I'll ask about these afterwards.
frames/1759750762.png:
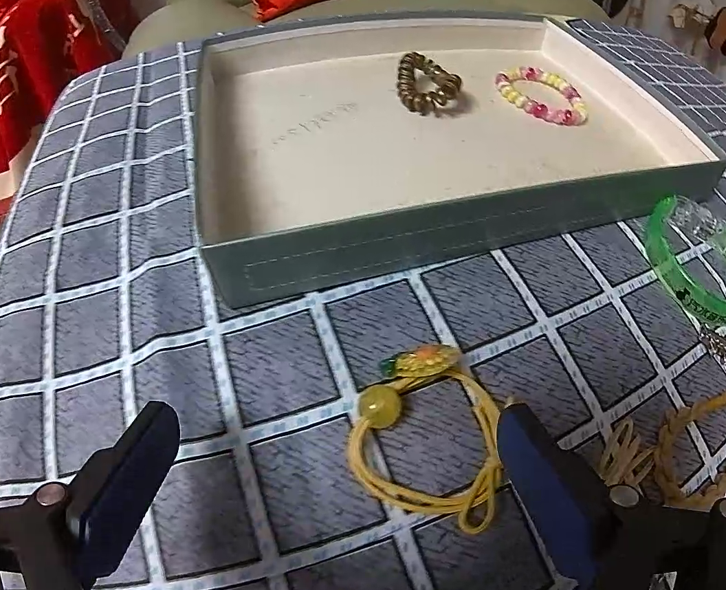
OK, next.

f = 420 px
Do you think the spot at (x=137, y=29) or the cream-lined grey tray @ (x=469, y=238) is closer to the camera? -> cream-lined grey tray @ (x=469, y=238)
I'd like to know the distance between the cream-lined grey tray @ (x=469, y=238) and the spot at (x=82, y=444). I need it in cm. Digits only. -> 16.6
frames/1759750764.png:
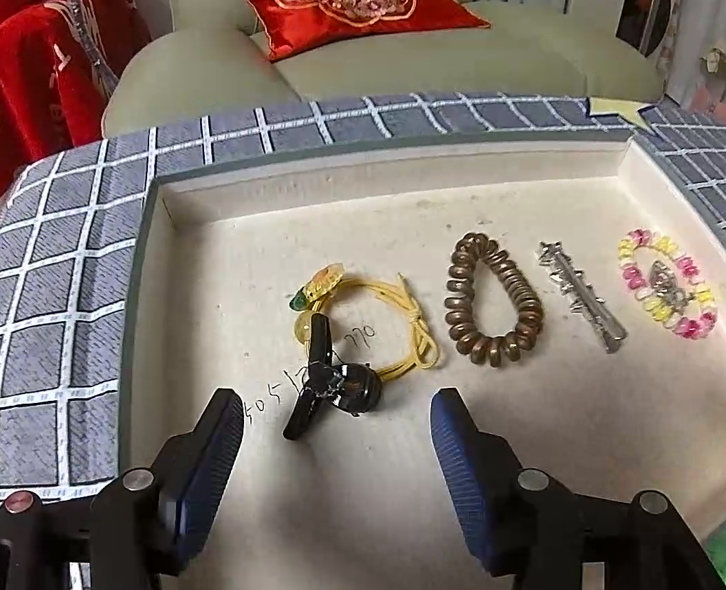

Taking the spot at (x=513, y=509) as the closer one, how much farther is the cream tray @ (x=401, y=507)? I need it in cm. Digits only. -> 5.5
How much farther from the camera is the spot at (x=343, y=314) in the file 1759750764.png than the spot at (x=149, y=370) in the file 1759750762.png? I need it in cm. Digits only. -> 3.2
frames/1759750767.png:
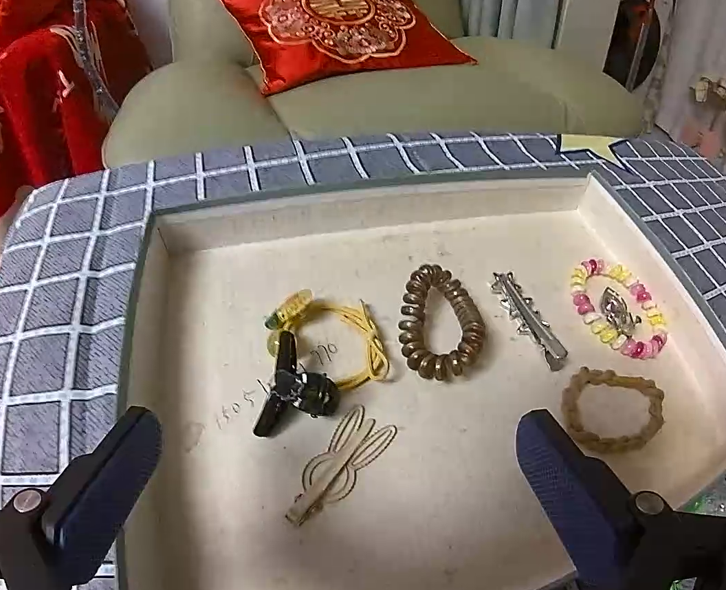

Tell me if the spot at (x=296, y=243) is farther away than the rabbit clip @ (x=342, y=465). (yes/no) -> Yes.
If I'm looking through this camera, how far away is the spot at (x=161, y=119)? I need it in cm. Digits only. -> 47.8
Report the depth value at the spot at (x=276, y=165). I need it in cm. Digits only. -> 30.1
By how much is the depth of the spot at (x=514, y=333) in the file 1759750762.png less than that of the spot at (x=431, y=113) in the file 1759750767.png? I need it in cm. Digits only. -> 43.1
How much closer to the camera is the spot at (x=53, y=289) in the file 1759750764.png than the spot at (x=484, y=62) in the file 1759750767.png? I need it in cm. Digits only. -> 56.9
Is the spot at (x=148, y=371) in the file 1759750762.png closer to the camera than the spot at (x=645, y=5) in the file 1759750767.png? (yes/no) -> Yes.
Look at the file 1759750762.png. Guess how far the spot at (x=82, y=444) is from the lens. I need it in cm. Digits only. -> 12.1
